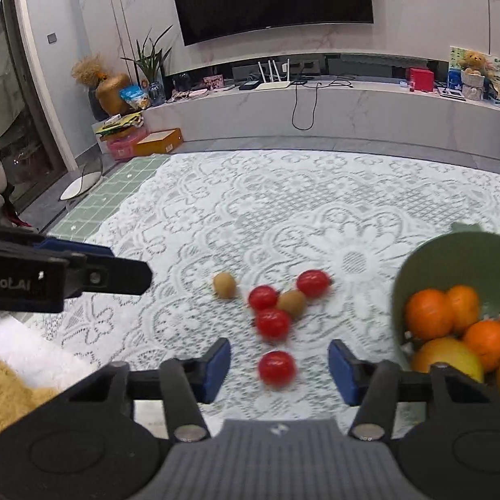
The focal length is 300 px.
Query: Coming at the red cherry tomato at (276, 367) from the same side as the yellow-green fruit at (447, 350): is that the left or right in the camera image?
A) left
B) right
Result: B
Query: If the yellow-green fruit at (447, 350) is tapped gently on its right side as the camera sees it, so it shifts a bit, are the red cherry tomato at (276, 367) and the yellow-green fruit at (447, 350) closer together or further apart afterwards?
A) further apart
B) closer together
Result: B
